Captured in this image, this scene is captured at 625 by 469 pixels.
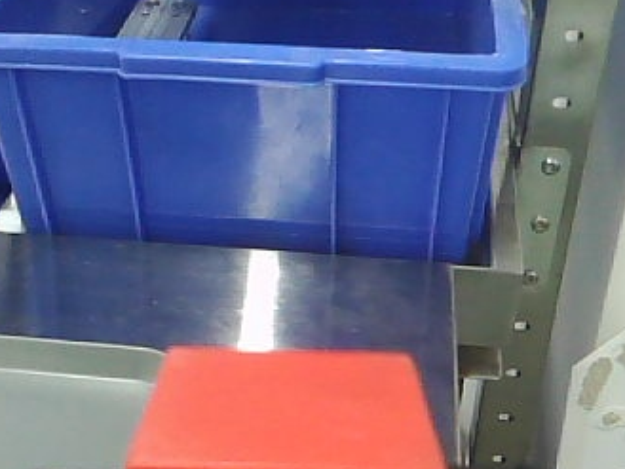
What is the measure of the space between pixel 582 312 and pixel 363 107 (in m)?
0.43

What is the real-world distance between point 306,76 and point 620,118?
0.38m

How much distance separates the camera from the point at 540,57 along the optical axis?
2.230 feet

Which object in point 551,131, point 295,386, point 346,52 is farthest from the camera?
point 551,131

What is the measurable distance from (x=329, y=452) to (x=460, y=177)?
498mm

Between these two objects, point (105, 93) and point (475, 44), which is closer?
point (105, 93)

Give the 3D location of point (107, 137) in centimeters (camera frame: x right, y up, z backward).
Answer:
(-12.8, 6.1, -59.2)

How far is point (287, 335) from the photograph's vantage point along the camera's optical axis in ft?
1.76

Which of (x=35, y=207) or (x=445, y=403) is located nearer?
(x=445, y=403)

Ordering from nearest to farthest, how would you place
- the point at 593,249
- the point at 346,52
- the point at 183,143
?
1. the point at 346,52
2. the point at 183,143
3. the point at 593,249

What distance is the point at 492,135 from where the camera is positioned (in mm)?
584

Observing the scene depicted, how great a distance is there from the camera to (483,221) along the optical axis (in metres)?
0.65

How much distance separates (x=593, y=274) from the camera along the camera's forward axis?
867mm

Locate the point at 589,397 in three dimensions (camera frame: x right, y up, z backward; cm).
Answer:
(25.5, -15.1, -87.7)

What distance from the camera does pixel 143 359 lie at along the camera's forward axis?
48.6 cm

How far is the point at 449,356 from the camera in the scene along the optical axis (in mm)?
519

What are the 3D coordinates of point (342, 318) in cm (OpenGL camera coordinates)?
(1.8, -4.9, -55.2)

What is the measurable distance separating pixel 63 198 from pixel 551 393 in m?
0.53

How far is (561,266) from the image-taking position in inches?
29.60

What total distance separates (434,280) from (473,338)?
0.247 feet

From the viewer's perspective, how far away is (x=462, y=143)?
1.860 ft

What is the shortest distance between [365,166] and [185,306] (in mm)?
140

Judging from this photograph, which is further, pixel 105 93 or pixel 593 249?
pixel 593 249
